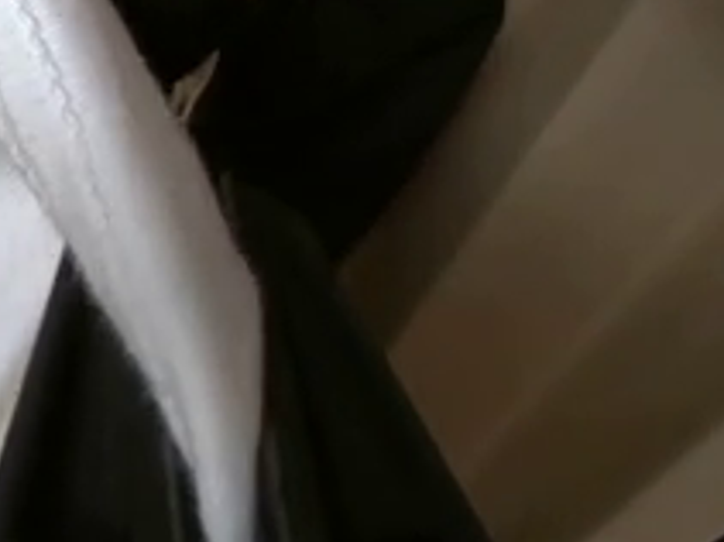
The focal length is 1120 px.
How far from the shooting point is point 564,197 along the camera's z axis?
82.7 cm

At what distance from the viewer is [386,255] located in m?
0.94

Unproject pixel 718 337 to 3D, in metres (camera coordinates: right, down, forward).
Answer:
(0.223, 0.043, 0.785)

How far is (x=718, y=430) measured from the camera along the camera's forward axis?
79.5 centimetres

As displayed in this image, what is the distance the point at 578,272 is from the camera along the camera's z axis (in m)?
0.84

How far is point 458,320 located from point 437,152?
14.0 centimetres

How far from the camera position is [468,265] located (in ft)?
2.95

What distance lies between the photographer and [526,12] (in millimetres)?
791

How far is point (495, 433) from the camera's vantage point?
93.9 centimetres

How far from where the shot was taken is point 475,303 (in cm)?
90.7

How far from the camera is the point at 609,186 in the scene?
0.81m

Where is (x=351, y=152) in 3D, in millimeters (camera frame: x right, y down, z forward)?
(-9, -73, 699)

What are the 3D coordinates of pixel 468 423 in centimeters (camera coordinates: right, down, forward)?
(8.2, 12.6, 95.8)
